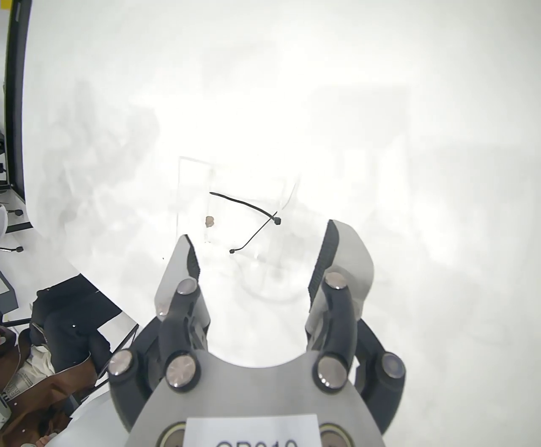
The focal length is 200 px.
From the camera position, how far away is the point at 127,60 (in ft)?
0.674

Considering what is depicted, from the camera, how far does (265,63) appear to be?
0.162 metres

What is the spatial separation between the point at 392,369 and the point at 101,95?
35.4cm

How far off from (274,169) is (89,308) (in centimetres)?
101.1

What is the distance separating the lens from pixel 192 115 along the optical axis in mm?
196

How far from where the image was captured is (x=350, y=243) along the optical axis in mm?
96

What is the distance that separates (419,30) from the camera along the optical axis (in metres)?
0.122

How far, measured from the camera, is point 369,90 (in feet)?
0.466

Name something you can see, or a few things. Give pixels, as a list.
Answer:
- clear plastic holder (237,203)

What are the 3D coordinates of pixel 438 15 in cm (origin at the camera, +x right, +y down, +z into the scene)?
(11.5, -13.7, 11.6)

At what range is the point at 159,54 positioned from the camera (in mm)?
191

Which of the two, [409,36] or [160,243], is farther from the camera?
[160,243]

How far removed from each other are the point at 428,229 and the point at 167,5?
12.12 inches

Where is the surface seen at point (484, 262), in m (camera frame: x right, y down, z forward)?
(0.165, 0.031, 0.143)

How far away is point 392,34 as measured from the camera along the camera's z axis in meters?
0.128

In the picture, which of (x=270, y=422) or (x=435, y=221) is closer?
(x=270, y=422)

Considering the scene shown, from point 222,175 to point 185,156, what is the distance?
0.048 m

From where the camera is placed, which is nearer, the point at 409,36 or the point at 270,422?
the point at 270,422
